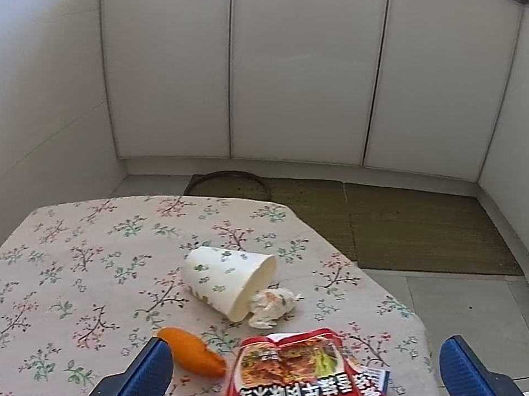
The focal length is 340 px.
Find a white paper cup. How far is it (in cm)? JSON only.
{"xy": [228, 281], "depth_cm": 32.3}
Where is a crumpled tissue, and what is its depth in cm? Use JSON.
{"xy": [273, 305], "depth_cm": 32.6}
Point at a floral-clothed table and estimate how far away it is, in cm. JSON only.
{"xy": [48, 274], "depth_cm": 34.0}
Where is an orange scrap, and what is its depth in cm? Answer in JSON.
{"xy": [192, 358], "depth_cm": 26.7}
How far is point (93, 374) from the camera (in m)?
0.263
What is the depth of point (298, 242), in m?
0.439
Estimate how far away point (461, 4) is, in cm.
66.7
